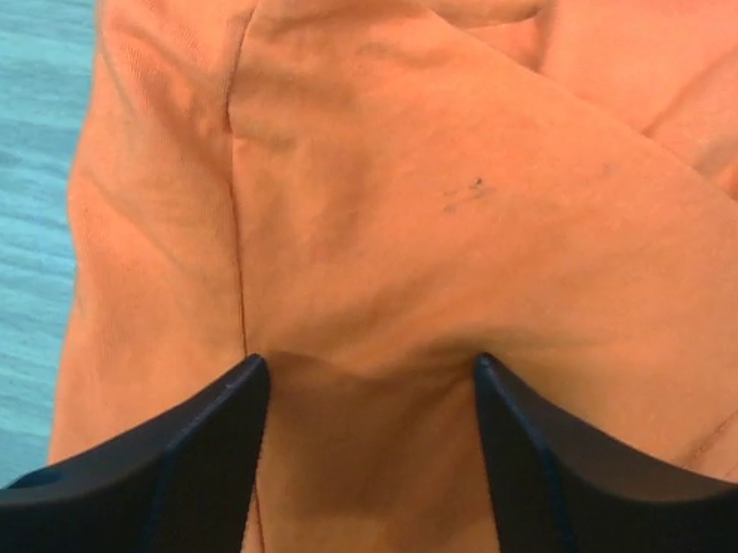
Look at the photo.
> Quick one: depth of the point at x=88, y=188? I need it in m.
Approx. 0.158 m
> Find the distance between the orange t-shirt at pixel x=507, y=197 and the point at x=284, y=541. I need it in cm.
Approx. 10.9 cm
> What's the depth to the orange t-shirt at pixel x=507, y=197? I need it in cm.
Approx. 14.3 cm
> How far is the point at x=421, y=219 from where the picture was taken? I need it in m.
Approx. 0.146 m
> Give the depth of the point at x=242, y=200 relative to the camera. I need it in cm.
Approx. 15.4 cm
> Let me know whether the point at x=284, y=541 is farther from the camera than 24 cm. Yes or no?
No
